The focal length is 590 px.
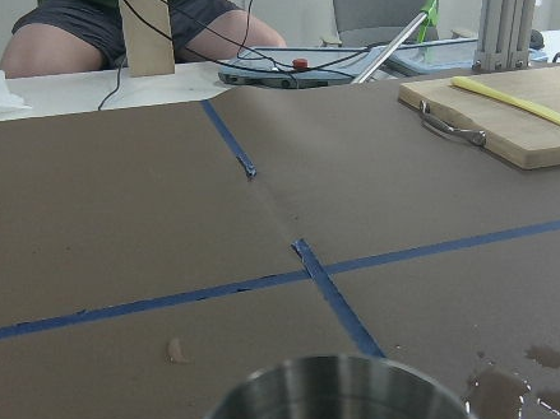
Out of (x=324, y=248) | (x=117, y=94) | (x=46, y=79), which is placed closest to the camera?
(x=324, y=248)

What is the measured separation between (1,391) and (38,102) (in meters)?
0.94

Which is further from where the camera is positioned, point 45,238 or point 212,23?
point 212,23

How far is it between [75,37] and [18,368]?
50.57 inches

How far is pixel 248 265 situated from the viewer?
368mm

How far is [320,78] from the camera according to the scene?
1.10 m

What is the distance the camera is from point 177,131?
60.3cm

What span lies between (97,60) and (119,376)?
52.01 inches

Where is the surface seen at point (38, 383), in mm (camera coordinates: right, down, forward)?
(-113, 82, 280)

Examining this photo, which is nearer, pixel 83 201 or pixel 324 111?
pixel 83 201

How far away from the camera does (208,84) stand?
1.19 meters

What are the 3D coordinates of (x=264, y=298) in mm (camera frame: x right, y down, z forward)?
(-9, 50, 335)

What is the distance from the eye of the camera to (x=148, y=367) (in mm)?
288

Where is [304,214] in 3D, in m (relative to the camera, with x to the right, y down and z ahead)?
(0.018, 0.004, 0.428)

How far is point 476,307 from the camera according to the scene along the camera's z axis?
0.32 metres

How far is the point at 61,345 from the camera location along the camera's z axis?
1.003 feet

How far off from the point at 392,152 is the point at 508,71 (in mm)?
275

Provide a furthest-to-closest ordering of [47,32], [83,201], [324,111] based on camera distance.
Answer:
[47,32] → [324,111] → [83,201]

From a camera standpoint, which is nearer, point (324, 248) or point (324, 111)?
point (324, 248)

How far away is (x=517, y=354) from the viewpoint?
28.4 centimetres

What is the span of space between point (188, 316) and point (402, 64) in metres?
0.97

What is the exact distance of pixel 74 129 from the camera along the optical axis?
2.045ft

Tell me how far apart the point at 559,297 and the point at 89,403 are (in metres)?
0.25
